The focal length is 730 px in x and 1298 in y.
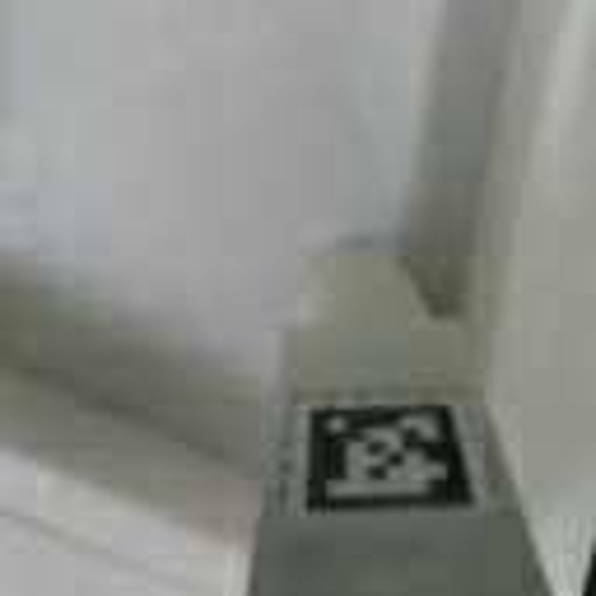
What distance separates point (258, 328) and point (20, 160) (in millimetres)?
51

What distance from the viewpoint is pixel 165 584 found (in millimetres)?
137

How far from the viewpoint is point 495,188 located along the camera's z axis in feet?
0.479

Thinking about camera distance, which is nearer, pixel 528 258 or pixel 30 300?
pixel 528 258

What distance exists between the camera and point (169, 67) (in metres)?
0.151

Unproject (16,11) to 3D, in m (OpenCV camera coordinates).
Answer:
(-0.055, -0.032, 0.149)

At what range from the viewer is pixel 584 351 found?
0.134m

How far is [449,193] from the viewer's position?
0.154 m

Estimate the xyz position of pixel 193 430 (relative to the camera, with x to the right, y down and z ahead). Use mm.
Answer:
(-22, 16, 158)

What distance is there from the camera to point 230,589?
5.41 inches

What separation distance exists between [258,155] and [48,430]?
5.1cm

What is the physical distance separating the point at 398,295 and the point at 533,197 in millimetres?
30

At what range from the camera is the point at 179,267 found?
0.155m

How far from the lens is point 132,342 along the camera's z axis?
156 mm

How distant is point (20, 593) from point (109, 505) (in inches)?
0.73

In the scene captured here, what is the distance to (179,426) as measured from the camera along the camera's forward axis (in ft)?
0.519

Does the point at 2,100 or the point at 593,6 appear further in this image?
the point at 2,100

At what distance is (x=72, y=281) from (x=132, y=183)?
1.7 cm

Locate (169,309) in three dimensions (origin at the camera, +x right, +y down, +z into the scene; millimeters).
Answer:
(-27, 1, 156)

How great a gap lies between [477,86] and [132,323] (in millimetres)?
77
